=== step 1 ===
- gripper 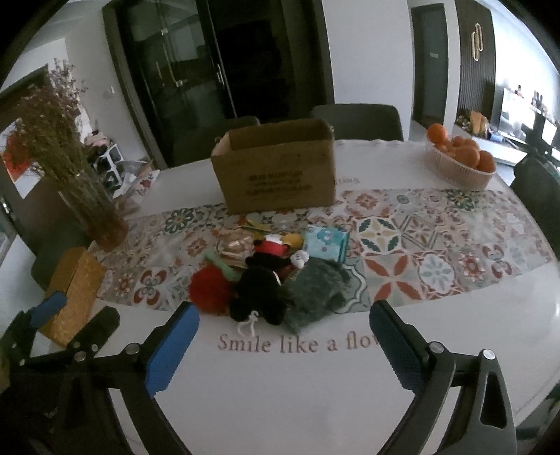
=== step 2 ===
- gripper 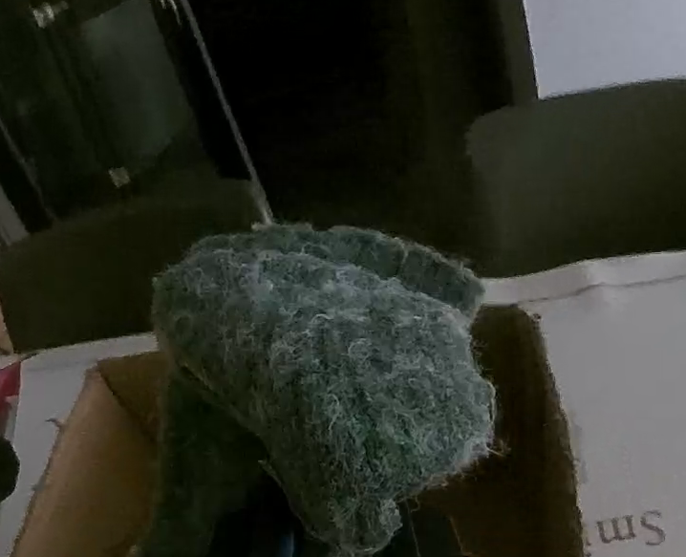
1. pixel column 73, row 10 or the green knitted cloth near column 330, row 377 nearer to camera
the green knitted cloth near column 330, row 377
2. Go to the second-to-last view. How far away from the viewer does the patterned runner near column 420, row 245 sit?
~34.3 cm
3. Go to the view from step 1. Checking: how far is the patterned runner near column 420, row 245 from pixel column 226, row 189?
~39.5 cm
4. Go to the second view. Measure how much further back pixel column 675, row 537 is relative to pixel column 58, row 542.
~4.2 cm
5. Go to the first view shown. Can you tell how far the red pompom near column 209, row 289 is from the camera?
~29.6 cm
